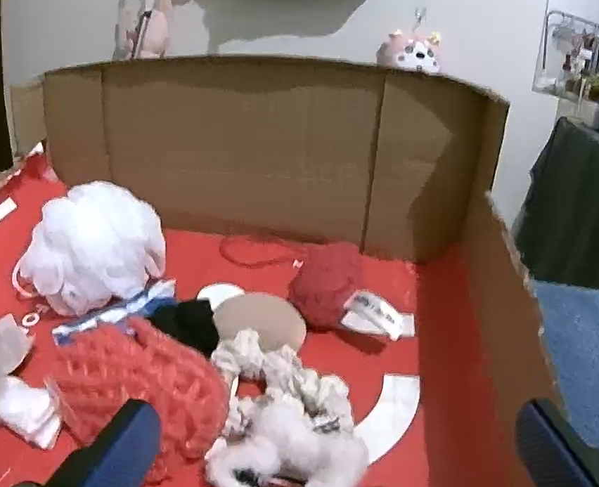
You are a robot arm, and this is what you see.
Out of the surface at (108, 88) and the surface at (323, 284), closest to the camera is the surface at (323, 284).
In this photo, of the surface at (502, 53) and the surface at (130, 180), the more distant one is the surface at (502, 53).
From the lens, the surface at (267, 447) is about 14.8 centimeters away.
From the viewpoint of this photo, the surface at (268, 63) is 26.8 centimeters away.
The camera sees the surface at (316, 69) at a depth of 26.4 centimeters.
